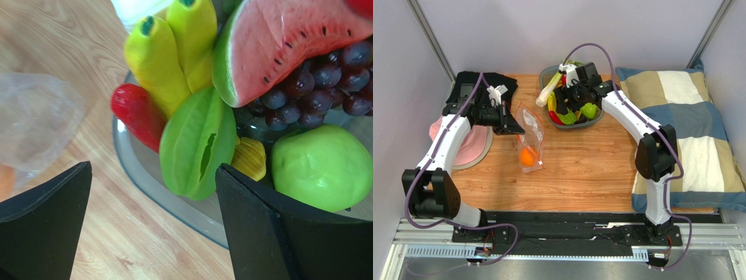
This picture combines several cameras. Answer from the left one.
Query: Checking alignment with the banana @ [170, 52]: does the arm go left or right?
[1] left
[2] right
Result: 2
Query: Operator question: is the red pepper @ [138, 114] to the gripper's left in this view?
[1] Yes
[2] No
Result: 1
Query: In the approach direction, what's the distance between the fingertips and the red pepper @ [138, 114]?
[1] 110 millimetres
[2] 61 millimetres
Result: 2
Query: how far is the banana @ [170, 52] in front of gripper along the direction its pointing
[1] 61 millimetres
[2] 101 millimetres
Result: 1
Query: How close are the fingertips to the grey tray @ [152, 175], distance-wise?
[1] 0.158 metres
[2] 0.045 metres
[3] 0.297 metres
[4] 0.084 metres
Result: 4
